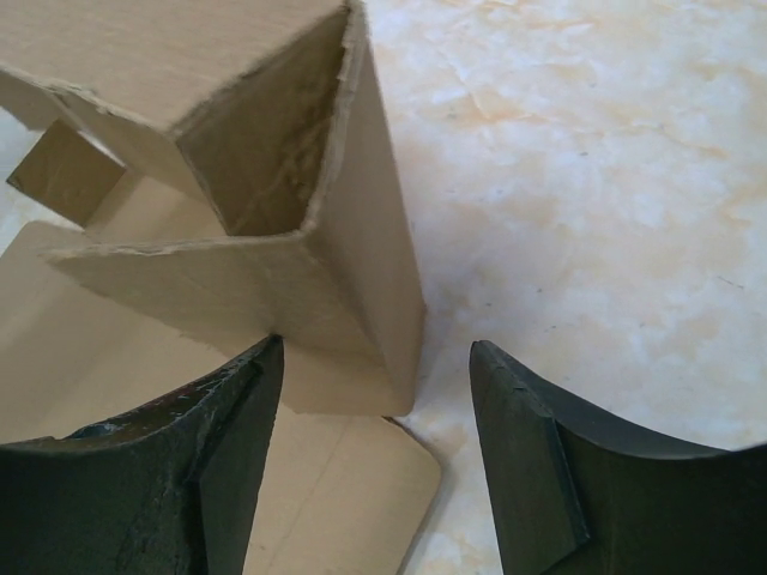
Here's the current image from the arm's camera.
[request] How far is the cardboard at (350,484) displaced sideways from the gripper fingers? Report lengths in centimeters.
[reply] Around 1.3 centimeters left.
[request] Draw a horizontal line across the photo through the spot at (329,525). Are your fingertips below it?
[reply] No.
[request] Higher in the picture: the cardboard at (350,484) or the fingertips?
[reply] The fingertips are higher in the picture.
